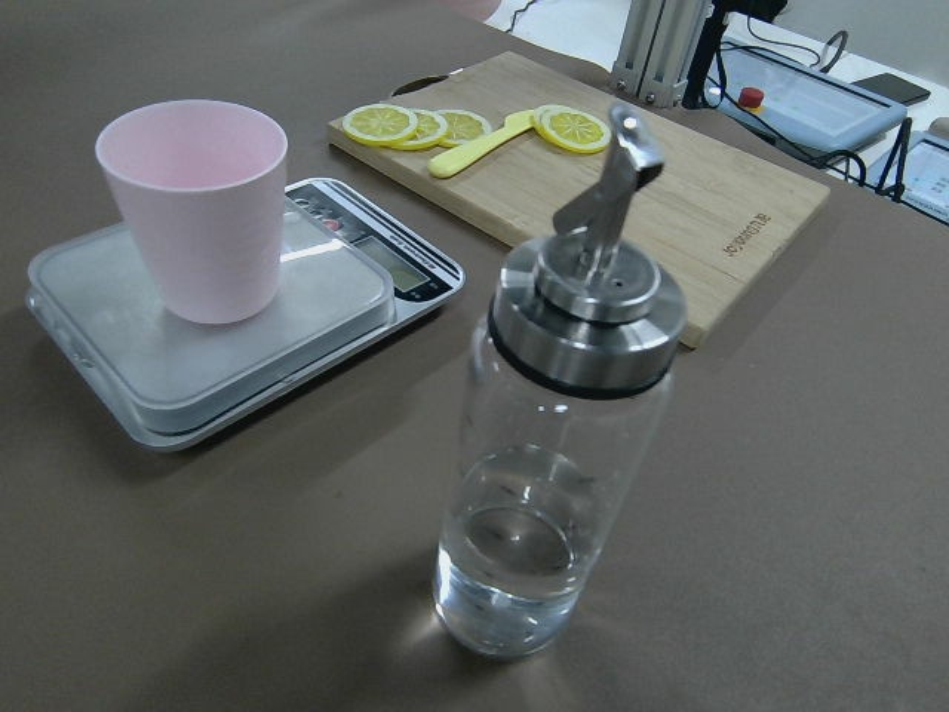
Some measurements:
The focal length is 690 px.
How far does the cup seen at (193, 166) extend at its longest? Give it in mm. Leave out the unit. 101
